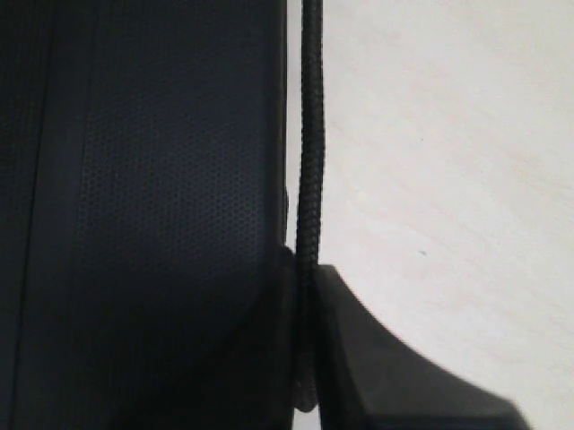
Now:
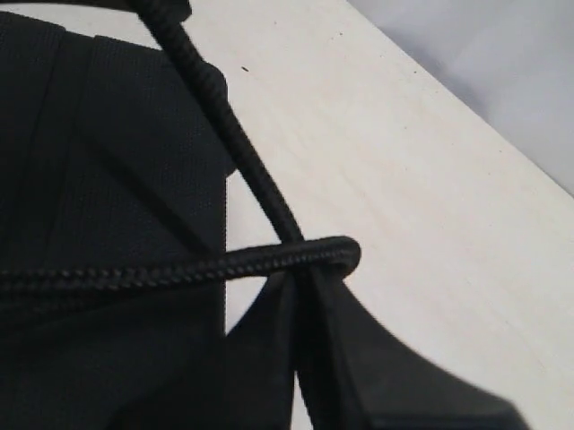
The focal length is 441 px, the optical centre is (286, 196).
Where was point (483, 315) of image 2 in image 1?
out of view
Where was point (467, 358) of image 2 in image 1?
[558, 122]
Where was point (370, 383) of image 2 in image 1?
on the gripper
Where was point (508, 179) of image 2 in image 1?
out of view
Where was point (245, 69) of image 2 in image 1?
out of view
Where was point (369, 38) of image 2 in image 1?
out of view
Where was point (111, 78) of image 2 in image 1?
out of view
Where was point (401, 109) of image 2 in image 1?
out of view
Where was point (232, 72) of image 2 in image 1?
out of view
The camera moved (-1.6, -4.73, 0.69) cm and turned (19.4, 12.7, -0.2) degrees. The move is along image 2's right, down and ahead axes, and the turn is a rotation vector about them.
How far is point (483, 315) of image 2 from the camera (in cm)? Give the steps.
In image 1: out of view, so can't triangulate
Depth by eye: about 28.3 cm
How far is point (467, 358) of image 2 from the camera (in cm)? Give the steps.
In image 1: (558, 122)
Lens distortion: small
Corrected for the turn = (558, 122) rotated by (-19.4, -12.7, 0.2) degrees = (437, 274)
Parallax in y = 274 - 358 = -84 px
Pixels from centre = 274 - 196 = 78 px
Depth = (focal length * move down - pixels from centre * move ahead) / parallax = (441 * (-4.73) - 78 * 0.69) / (-84) = (-2085.93 - 53.82) / (-84) = -2139.75 / (-84) = 25.5 cm
